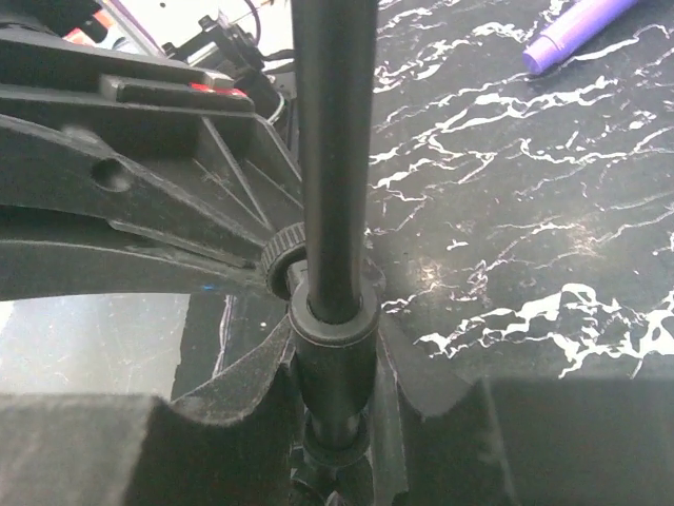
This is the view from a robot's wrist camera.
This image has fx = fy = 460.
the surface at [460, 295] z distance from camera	13 in
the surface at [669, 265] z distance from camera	11 in
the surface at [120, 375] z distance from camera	19 in
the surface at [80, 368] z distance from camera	20 in
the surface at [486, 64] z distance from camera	18 in
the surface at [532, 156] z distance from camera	15 in
